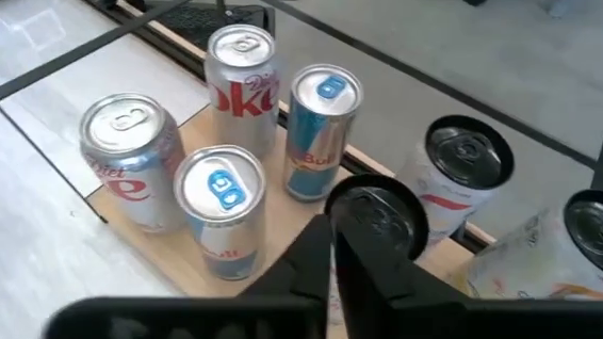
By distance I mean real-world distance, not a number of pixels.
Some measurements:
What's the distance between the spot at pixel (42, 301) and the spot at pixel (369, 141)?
1.295 metres.

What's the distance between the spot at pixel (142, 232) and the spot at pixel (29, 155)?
0.210 metres.

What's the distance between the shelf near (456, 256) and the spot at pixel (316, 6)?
1.953 metres.

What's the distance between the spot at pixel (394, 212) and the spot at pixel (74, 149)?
0.402 metres.

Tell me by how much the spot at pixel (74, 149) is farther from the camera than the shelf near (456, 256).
0.077 metres.

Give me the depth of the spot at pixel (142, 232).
0.319 metres.

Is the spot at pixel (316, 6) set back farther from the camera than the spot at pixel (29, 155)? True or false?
True.

